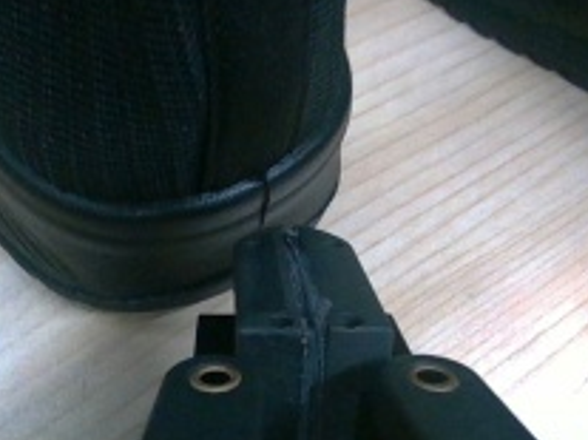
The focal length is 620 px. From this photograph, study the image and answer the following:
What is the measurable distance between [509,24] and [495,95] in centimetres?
2.1

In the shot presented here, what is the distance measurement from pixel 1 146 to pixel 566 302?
131 mm

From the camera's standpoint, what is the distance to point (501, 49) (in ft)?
0.62

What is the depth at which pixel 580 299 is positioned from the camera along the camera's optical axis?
6.15 inches

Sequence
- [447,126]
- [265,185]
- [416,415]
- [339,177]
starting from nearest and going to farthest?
[416,415], [265,185], [339,177], [447,126]

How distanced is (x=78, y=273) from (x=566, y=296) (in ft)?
0.38

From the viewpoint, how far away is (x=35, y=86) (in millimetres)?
87

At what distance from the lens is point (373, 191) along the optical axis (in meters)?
0.16

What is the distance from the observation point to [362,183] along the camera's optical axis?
0.16 metres

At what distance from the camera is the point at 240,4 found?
8.0cm

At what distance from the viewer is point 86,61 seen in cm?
8.2

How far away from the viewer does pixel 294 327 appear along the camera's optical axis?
0.253ft

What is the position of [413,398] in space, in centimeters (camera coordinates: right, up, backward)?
(1.3, -2.0, -7.0)

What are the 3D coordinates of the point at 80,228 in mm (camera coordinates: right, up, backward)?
(-37, -1, -103)

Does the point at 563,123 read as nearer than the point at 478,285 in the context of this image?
No

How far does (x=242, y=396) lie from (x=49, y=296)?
0.262ft

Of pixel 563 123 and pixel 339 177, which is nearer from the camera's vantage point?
pixel 339 177
